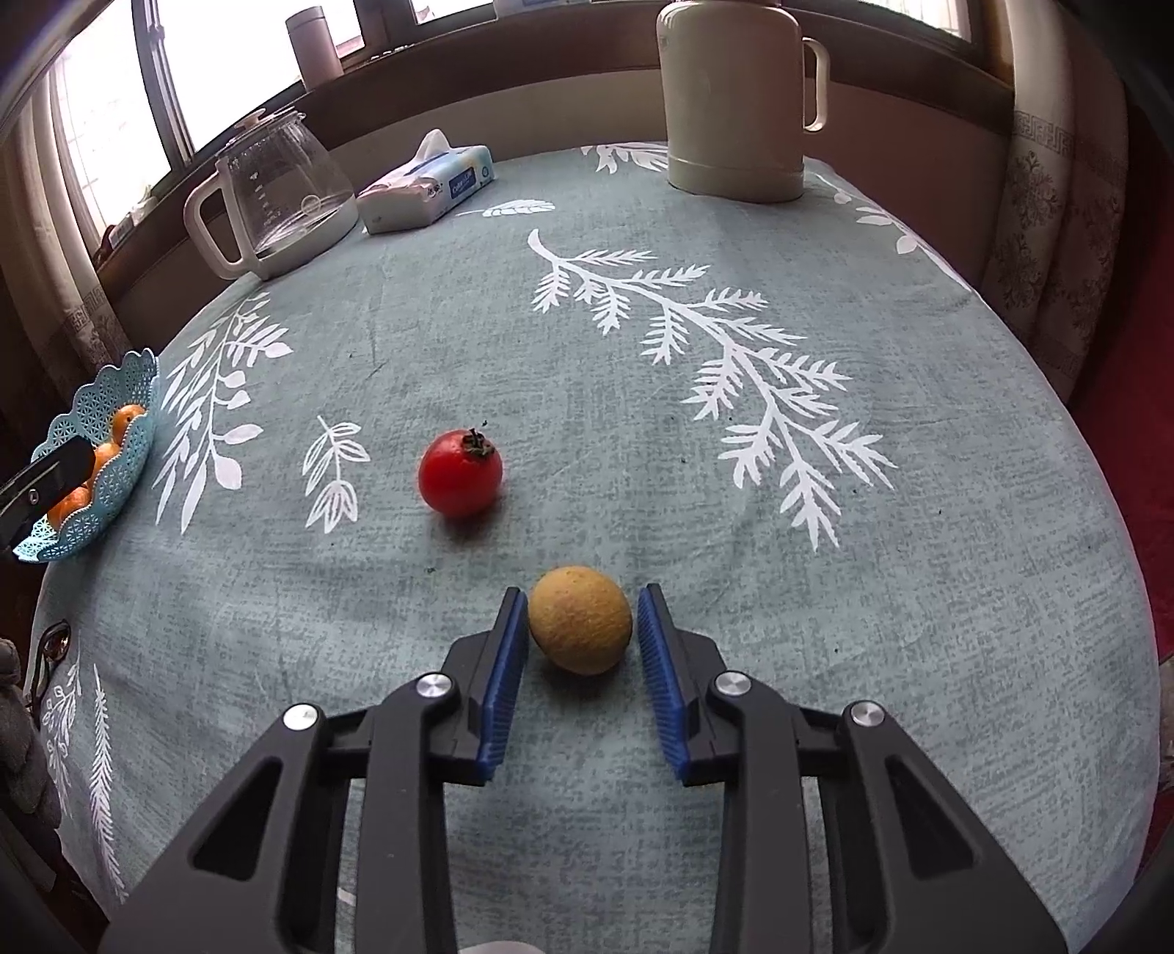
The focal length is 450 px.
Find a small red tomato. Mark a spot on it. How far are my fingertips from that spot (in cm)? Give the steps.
Where the fingertips would meet: at (586, 608), depth ≈ 12.9 cm
Small red tomato: at (458, 478), depth ≈ 13.8 cm
Ahead = object depth − fingertip depth = 13.8 − 12.9 = 0.9 cm
Right of the fingertips ≈ -4.0 cm
Down from the fingertips ≈ -3.8 cm
Total distance = √(ahead² + right² + down²) = √(0.9² + (-4.0)² + (-3.8)²) = 5.6 cm
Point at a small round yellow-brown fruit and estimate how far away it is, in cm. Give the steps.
Pixel: (580, 617)
Edge pixels: (580, 566), (580, 674)
Size in pixels = 674 − 566 = 108 px
Real size ≈ 2.7 cm
Depth = focal length × real size / size in pixels = 450 × 2.7 / 108 = 11.2 cm
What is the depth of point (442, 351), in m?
0.214
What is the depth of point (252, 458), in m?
0.197
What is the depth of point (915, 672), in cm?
9.1
